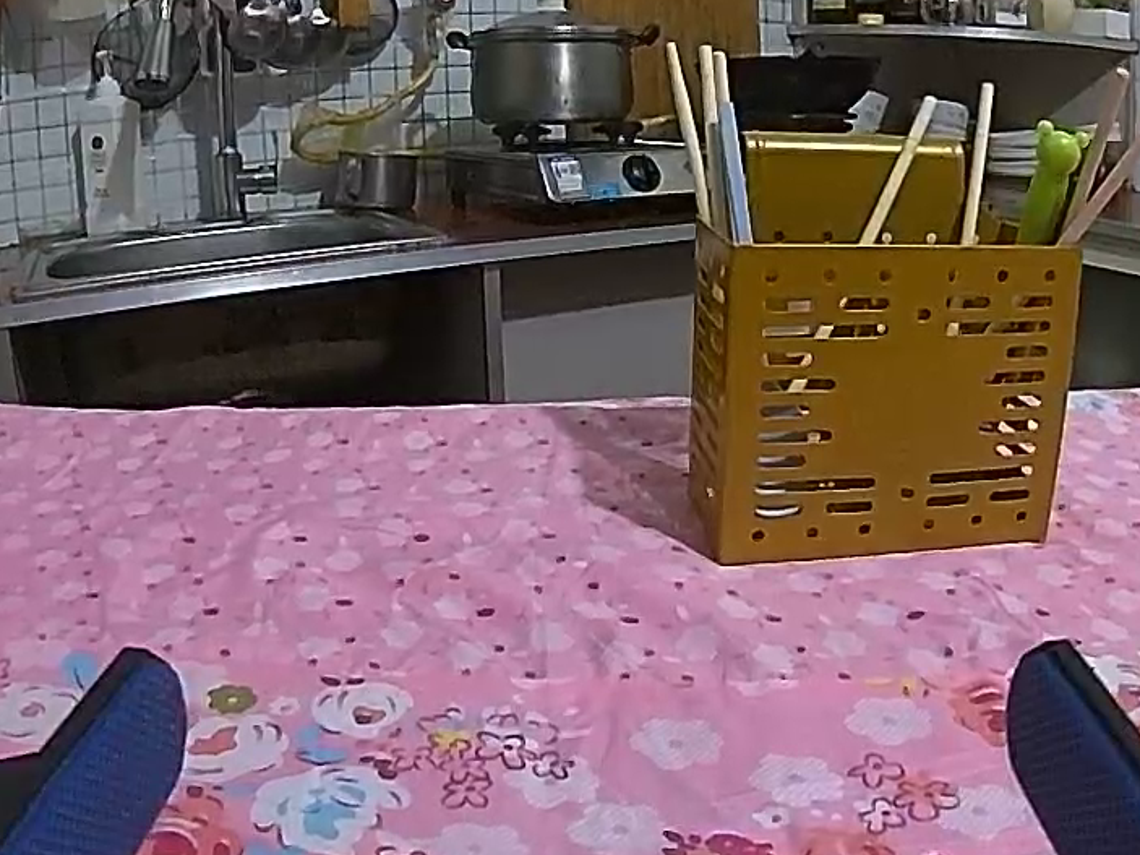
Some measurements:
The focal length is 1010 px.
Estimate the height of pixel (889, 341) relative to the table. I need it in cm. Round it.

Roughly 9 centimetres

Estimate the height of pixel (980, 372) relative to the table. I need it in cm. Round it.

Roughly 7 centimetres

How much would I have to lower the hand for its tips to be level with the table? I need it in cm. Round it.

Roughly 12 centimetres

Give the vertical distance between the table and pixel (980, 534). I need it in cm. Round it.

Roughly 0 centimetres

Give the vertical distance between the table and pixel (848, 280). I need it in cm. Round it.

Roughly 11 centimetres

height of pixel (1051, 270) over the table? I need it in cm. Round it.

Roughly 11 centimetres

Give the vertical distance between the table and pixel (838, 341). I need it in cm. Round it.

Roughly 9 centimetres

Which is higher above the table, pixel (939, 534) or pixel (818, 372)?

Pixel (818, 372)

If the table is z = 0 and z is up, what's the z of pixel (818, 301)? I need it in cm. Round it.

Roughly 10 centimetres

